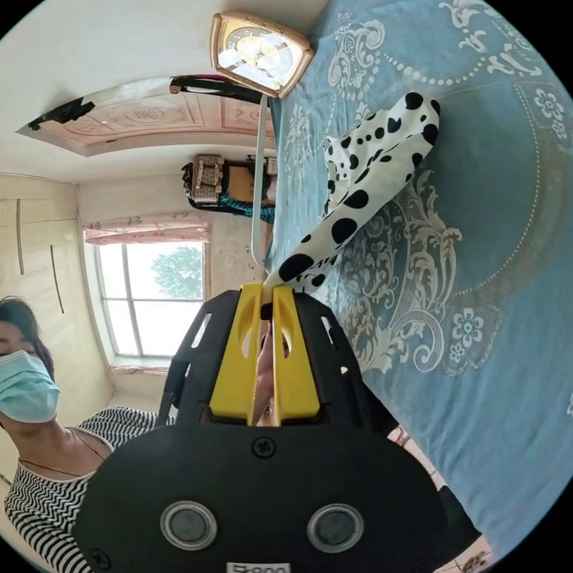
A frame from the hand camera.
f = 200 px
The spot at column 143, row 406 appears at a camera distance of 11 ft.
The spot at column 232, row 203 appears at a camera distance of 8 ft.
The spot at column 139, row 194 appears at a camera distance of 8 ft.
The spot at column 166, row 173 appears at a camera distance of 8 ft.
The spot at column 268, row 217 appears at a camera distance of 9 ft.
